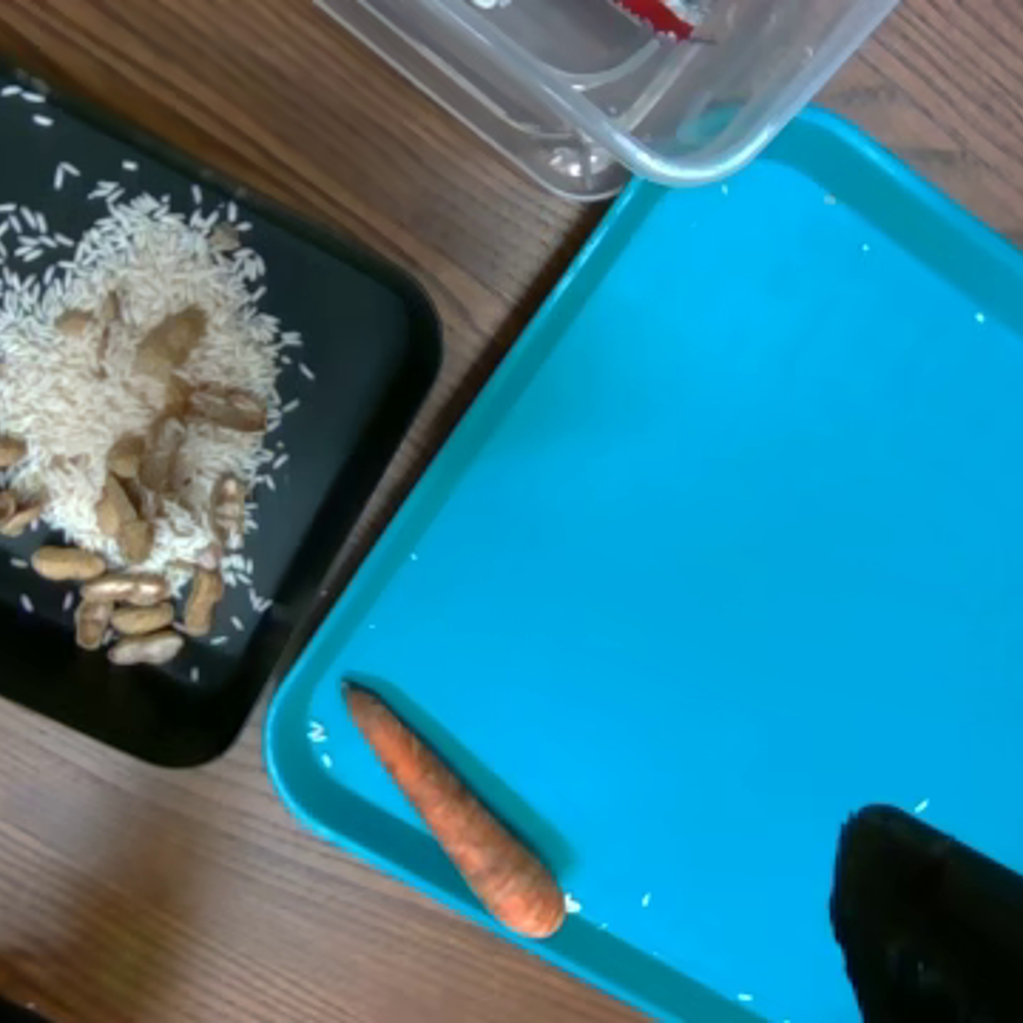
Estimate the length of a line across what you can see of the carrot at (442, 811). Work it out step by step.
Physical size: about 11.4 cm
Opposite edges: (353, 719), (556, 929)
Size in the image = sqrt((556 - 353)^2 + (929 - 719)^2) = 292 px
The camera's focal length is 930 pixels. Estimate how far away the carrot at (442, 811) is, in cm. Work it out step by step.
Distance = focal length * physical size / size in the image = 930 * 11.4 / 292 = 36.3 cm
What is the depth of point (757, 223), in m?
0.294
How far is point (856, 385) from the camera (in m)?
0.310
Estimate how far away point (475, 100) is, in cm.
28.4
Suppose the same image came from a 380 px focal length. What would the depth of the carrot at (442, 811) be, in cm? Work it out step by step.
Distance = focal length * physical size / size in the image = 380 * 11.4 / 292 = 14.8 cm
